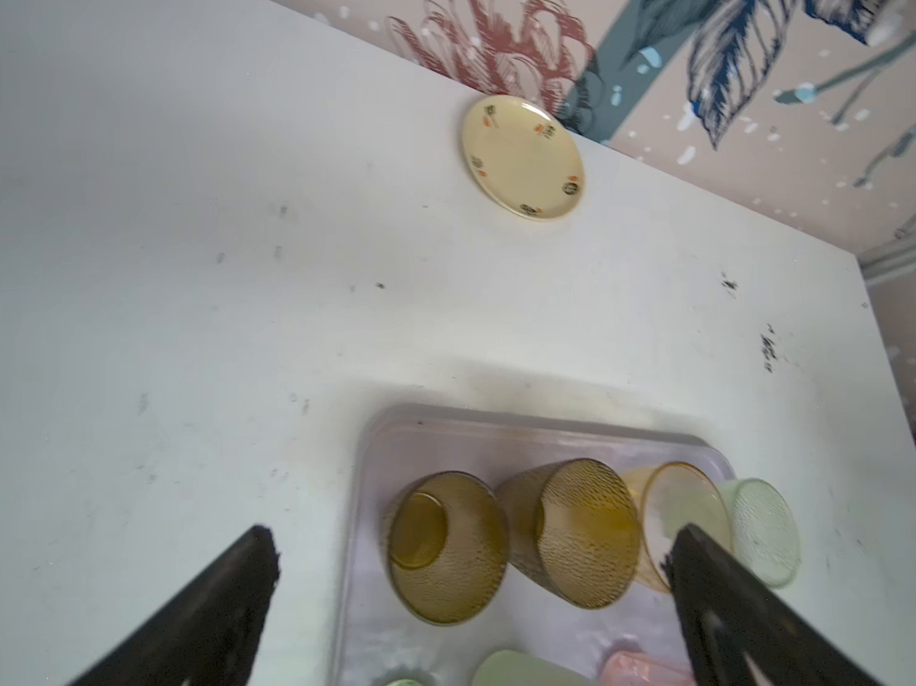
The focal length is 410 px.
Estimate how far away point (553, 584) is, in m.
0.23
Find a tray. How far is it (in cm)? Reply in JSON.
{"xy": [422, 439], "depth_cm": 32.5}
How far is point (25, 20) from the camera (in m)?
0.32
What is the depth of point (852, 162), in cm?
56.5
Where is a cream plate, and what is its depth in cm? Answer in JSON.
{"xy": [524, 161], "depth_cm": 46.9}
